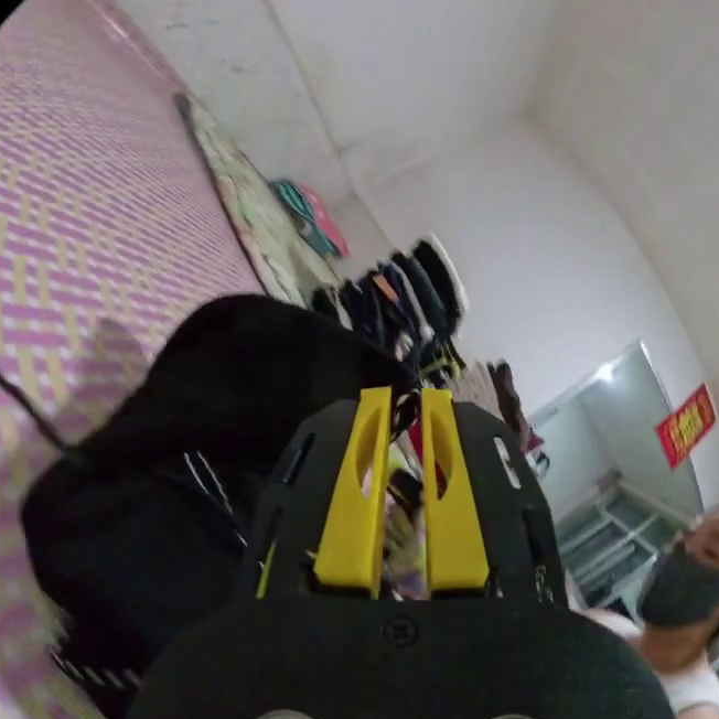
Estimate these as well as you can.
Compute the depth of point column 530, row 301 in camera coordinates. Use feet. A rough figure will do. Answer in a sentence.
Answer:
I'd say 5 feet.
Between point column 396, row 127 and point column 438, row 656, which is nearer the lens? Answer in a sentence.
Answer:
Point column 438, row 656 is nearer the lens.
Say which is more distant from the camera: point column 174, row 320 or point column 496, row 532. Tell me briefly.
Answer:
Point column 174, row 320, I'd say.
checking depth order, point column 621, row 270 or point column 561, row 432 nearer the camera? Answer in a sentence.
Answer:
Point column 621, row 270 is closer to the camera.
